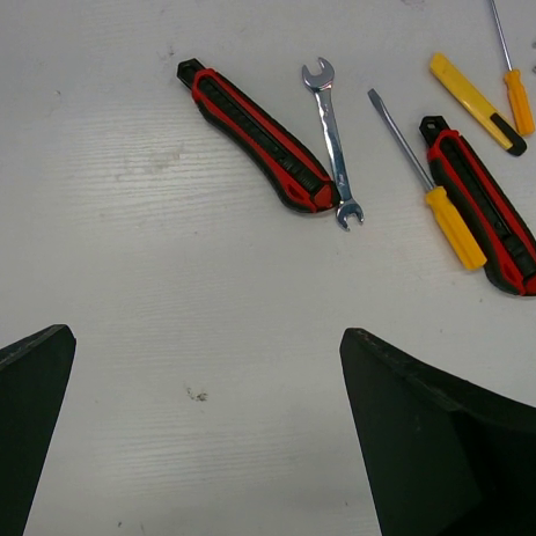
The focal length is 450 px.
Prompt: Does nudging the red-black knife at column 256, row 136 on its left side, as the camera sees it, move it farther or closer, relative to the orange screwdriver at column 428, row 184?
Response: closer

Prompt: A person stands in front of the camera, facing it. Which of their hands, left or right, is farther from the yellow knife at column 477, row 102?
Response: right

Prompt: Would the orange screwdriver at column 428, row 184 have a bigger row number than the yellow knife at column 477, row 102 in an image array where row 0 is the top?
Response: yes

Prompt: To bring the red-black knife at column 256, row 136 toward the orange screwdriver at column 428, row 184, should the gripper drag it rightward in the image?
Response: yes

Prompt: If a loop walks image rows from top to bottom, which of the orange screwdriver at column 428, row 184 or the yellow knife at column 477, row 102 does it hit first?
Response: the yellow knife

Prompt: If I nudge the wrench at column 331, row 140 horizontally to increase its separation from the gripper, does it move right or left?
Response: right

